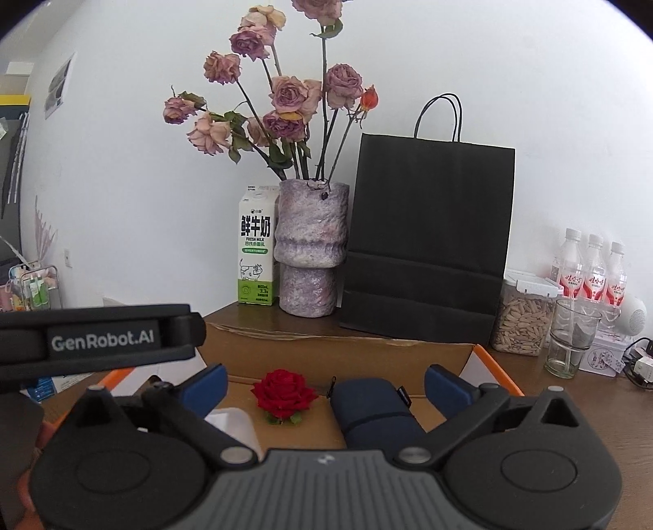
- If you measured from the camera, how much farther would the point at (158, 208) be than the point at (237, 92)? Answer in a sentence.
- The range offset of the point at (158, 208) beyond the point at (237, 92) is 7 in.
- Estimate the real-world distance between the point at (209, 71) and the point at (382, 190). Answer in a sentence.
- The segment joining the point at (209, 71) and the point at (382, 190) has a length of 15 in.
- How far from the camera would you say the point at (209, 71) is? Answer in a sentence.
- The picture puts the point at (209, 71) at a depth of 15 in.
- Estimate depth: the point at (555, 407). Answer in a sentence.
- The point at (555, 407) sits 3 in from the camera.
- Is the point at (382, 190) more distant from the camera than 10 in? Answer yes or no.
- yes
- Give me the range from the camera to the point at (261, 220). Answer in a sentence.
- The depth of the point at (261, 220) is 22 in.
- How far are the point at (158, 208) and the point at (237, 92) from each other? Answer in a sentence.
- The distance of the point at (158, 208) from the point at (237, 92) is about 16 in.
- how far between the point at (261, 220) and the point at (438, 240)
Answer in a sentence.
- The point at (261, 220) and the point at (438, 240) sit about 13 in from each other.
